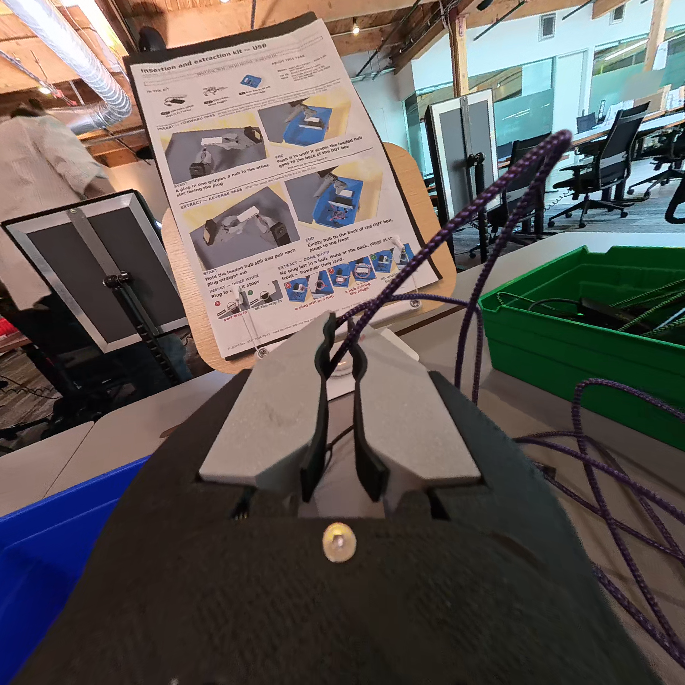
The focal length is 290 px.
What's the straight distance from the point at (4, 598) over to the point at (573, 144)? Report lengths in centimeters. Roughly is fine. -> 407 centimeters
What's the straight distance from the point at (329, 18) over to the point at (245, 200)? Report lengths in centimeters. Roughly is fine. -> 575 centimeters
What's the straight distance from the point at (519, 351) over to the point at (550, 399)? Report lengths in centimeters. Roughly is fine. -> 6 centimeters
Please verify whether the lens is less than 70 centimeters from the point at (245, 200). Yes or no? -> Yes
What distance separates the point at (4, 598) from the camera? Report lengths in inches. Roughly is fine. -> 9 inches
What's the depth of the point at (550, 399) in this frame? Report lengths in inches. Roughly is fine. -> 12 inches
